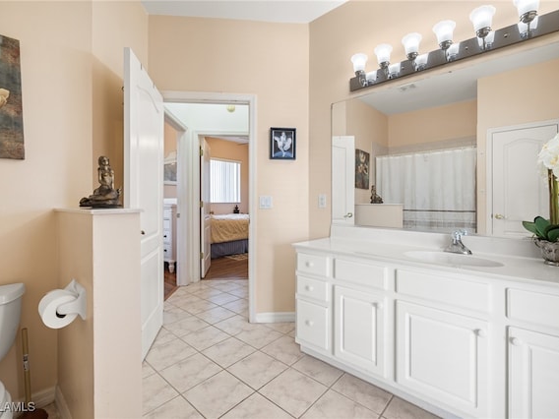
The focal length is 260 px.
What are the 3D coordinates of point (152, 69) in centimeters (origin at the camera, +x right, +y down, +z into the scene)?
(-112, -123, 232)

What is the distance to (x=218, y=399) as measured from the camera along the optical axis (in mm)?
1476

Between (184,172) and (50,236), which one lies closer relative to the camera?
(50,236)

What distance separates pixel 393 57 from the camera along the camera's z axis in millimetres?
1895

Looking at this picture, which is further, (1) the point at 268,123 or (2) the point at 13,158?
(1) the point at 268,123

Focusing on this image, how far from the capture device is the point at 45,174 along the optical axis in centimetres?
144

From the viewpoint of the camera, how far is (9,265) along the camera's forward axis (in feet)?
4.45

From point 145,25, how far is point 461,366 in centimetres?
323

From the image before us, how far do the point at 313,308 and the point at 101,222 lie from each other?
134 centimetres

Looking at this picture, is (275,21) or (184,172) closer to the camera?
(275,21)

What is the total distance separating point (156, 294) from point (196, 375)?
0.79 m

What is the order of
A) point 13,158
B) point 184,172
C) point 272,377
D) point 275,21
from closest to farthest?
point 13,158 < point 272,377 < point 275,21 < point 184,172

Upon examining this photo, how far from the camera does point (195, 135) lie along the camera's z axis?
3.51 meters

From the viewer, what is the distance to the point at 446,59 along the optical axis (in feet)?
5.35

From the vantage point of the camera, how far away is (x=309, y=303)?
1793mm

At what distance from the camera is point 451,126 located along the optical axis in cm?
165

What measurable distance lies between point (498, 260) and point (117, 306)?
6.13ft

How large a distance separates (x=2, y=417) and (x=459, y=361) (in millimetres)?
1820

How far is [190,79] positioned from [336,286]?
2123 mm

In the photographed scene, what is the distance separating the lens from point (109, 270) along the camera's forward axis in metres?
1.04

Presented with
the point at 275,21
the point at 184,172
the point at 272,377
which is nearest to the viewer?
the point at 272,377

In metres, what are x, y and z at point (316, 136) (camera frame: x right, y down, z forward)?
(0.33, -0.66, 2.36)

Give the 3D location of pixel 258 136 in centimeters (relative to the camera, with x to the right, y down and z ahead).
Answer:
(-19, -66, 237)
